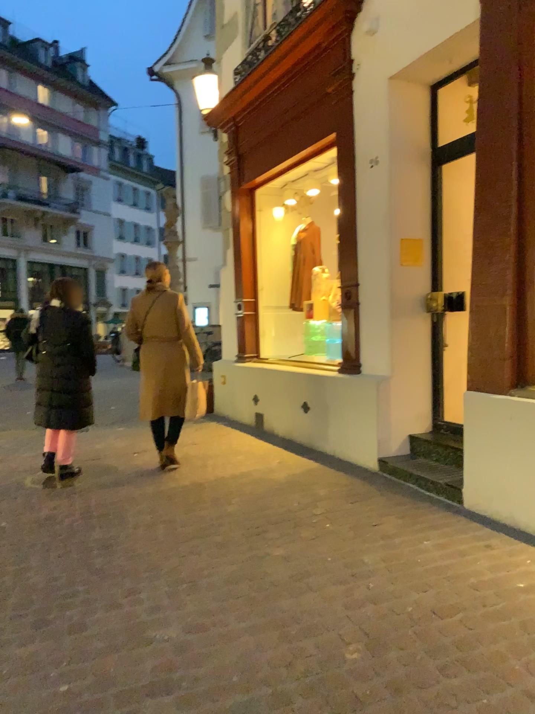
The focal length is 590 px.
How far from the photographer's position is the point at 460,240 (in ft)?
15.2

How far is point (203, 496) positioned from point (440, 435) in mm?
1841

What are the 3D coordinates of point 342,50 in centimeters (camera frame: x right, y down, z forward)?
(64, -251, 497)

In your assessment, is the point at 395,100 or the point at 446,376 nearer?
the point at 395,100

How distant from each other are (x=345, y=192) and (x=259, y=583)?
3.38 m

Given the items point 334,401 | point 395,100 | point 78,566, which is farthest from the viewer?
point 334,401

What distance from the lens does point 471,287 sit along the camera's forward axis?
344 centimetres

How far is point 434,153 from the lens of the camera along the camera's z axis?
458 cm

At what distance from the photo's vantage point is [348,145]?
193 inches

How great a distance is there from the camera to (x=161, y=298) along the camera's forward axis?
4.80m

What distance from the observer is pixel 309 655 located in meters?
2.10

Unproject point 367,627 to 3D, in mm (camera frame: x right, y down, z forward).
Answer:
(387, 1060, 2256)

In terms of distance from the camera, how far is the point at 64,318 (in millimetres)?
4645

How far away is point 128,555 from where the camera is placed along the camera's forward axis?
10.1 feet

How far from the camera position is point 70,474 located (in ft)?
15.6

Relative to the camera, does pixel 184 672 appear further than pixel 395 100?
No

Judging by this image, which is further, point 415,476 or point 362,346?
point 362,346

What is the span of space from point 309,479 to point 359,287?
1.61 meters

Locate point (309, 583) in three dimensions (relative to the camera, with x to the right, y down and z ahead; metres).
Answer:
(0.19, 1.04, 2.65)

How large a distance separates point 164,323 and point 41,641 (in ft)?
9.09

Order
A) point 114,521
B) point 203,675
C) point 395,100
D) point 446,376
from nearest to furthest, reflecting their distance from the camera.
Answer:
point 203,675
point 114,521
point 395,100
point 446,376

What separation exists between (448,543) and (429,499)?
2.24ft

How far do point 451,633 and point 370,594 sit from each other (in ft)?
1.33
